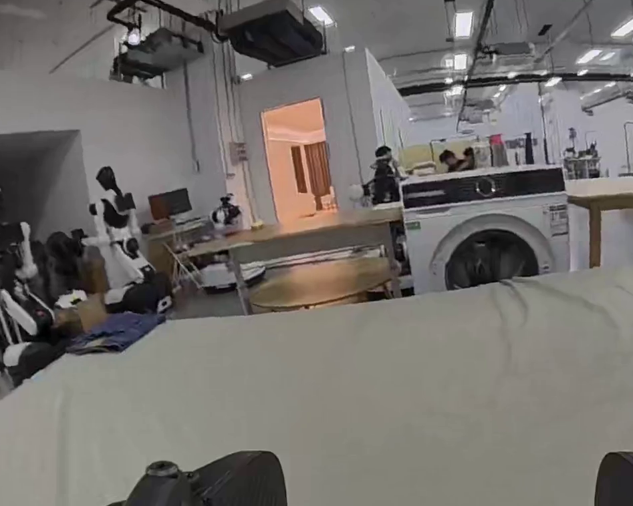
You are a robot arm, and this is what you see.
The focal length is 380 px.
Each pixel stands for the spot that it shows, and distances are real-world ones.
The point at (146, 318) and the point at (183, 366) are 0.445 metres apart.
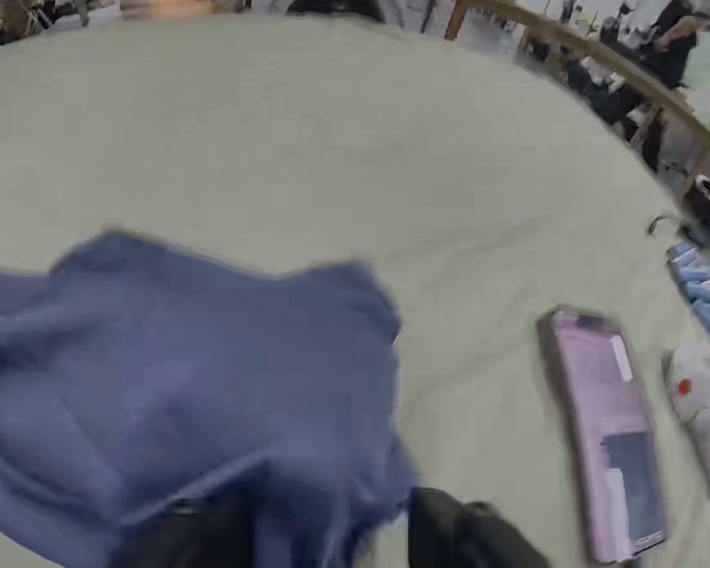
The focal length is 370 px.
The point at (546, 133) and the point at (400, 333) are 0.453 metres apart.
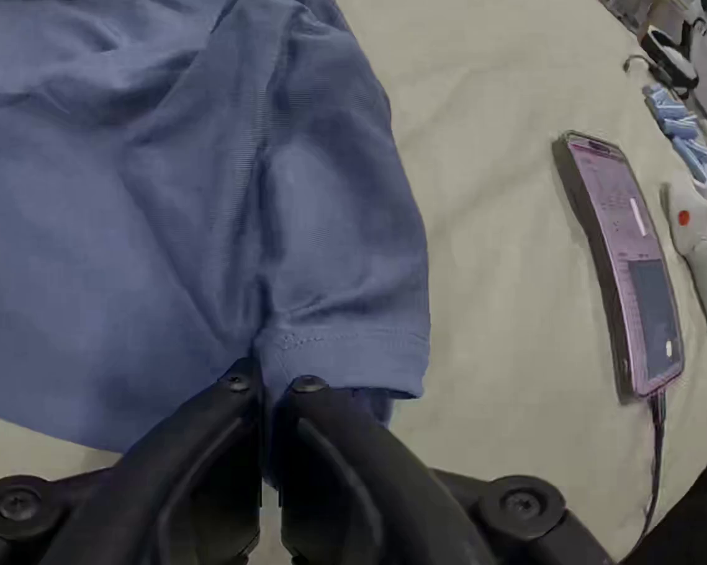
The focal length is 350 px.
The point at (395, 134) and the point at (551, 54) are 0.231 metres apart.
